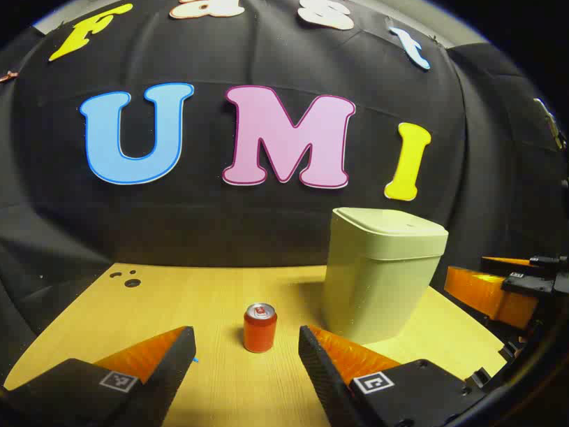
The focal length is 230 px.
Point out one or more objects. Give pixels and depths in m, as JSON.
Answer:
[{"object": "upright pop can", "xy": [260, 328], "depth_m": 0.337}]

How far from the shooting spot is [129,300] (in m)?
0.44

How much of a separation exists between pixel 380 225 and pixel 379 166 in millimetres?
400

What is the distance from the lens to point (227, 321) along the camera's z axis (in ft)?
1.46

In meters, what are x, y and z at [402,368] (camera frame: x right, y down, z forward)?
(0.064, 0.082, 0.073)

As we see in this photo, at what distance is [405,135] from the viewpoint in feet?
2.01

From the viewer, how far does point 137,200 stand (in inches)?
21.22

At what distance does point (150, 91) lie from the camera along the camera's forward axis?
43.5cm

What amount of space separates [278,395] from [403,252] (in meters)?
0.32

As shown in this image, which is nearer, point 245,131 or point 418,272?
point 418,272

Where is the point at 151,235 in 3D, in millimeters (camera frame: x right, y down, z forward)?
(-407, 74, 596)

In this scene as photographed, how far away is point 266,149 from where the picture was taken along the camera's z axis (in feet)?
1.85

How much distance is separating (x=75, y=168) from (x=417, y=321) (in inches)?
43.54

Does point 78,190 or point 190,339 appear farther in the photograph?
point 78,190

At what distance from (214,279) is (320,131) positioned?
0.58m

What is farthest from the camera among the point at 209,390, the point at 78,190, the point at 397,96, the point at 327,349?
the point at 397,96

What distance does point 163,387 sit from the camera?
0.07 meters

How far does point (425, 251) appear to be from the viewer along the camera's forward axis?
304 millimetres
